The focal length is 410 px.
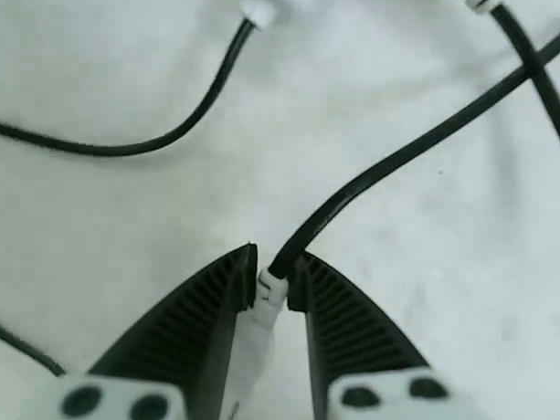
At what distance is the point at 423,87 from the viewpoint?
136 mm

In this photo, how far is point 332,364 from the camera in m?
0.087

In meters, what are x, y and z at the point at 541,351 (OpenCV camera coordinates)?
(0.106, 0.058, 0.164)

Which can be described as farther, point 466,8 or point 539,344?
point 539,344

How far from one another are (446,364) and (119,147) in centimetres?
15.7

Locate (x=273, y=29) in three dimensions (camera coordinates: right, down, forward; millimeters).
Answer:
(-2, -59, 134)

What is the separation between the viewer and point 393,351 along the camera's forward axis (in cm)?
8.8

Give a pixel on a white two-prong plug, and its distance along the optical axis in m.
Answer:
(254,337), 0.177 m

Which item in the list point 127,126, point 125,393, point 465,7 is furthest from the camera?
point 127,126

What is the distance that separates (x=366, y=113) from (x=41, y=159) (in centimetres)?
12.2

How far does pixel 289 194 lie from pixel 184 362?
81mm

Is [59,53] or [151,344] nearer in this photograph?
[151,344]

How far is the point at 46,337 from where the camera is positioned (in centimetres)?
18.9

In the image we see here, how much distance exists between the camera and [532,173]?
0.141 meters

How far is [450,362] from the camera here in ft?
0.559

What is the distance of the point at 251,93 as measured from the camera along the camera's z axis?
142 mm

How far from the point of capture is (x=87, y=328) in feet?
0.605
